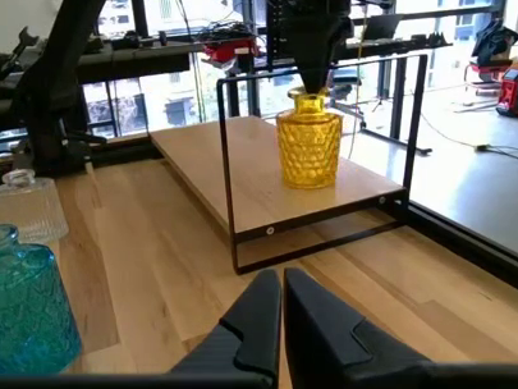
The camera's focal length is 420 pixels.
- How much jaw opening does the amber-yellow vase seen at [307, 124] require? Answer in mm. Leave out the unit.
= 64
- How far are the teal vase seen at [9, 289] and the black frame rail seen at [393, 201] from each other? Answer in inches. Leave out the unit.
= 15.1
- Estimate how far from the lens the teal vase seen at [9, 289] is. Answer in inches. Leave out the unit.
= 10.4
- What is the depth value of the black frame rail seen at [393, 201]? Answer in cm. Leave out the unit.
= 46.6
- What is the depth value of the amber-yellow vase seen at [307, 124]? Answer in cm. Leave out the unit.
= 42.8
